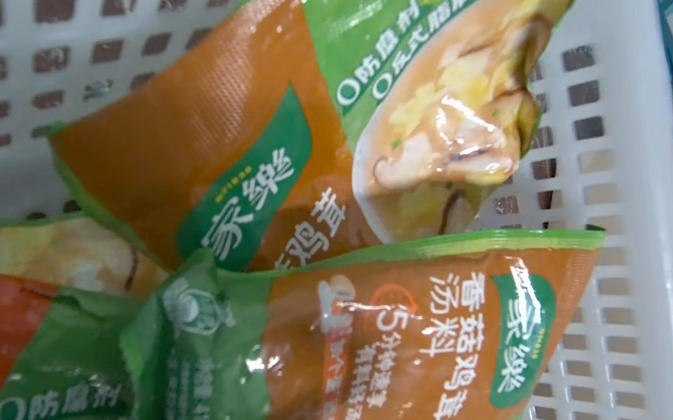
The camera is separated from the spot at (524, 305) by 124 mm.
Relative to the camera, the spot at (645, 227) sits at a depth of 147 mm.
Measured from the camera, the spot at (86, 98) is 87 mm away.
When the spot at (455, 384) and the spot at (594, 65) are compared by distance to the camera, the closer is the spot at (455, 384).
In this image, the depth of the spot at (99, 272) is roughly 96 mm.
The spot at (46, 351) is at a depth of 82 mm.
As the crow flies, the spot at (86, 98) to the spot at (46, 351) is 52 mm.
